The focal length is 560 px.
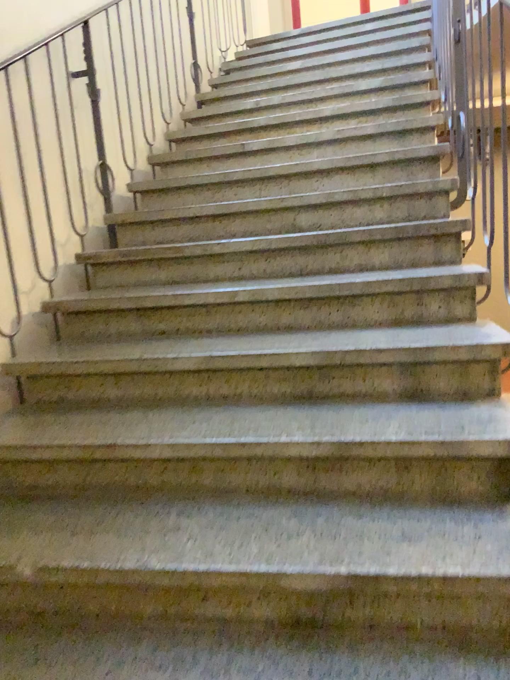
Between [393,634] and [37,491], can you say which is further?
[37,491]

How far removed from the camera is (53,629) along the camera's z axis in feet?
4.29

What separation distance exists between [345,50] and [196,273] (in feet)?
9.24

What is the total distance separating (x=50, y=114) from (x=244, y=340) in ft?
4.80

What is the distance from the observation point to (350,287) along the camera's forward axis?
199 centimetres

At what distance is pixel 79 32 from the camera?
105 inches

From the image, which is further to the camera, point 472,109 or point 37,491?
point 472,109

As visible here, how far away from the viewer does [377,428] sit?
4.84 feet

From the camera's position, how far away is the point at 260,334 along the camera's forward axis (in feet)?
6.08

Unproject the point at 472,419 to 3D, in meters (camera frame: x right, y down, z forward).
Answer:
(0.58, 0.23, 1.49)

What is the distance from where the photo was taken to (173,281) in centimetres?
222

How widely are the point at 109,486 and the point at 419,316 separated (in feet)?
3.66

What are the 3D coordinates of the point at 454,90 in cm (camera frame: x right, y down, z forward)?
(89, -108, 251)

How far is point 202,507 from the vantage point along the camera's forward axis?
1481mm

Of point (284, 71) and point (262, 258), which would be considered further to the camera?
point (284, 71)

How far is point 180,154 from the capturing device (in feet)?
11.1

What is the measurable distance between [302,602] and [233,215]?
1.79 m

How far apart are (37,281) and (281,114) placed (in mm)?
1962

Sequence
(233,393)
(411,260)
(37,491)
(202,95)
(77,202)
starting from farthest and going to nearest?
1. (202,95)
2. (77,202)
3. (411,260)
4. (233,393)
5. (37,491)

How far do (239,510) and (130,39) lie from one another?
110 inches

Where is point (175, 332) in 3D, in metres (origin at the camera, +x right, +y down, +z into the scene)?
(-0.28, 0.00, 1.98)

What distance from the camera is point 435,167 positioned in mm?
2486

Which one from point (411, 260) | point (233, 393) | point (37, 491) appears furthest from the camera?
point (411, 260)
